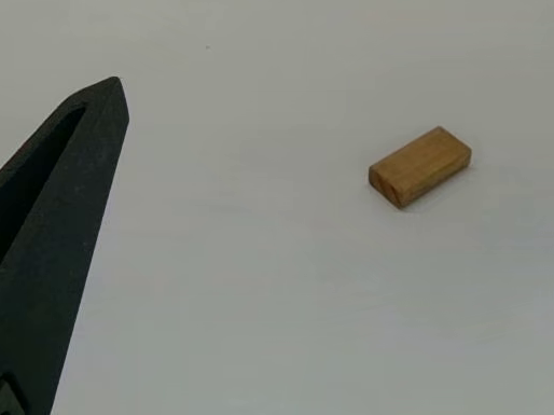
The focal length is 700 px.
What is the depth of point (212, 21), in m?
0.590
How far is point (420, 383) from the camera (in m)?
0.342
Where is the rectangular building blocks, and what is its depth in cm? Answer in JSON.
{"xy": [418, 166], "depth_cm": 43.2}
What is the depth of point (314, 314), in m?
0.372
